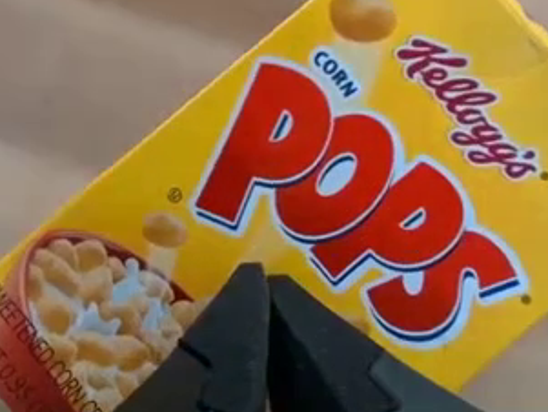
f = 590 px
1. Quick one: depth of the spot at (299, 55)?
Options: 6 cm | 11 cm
11 cm
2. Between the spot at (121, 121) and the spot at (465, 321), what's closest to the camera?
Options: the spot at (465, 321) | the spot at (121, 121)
the spot at (465, 321)
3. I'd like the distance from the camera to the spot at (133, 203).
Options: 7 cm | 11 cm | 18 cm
11 cm
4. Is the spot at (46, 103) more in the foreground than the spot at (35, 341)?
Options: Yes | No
No
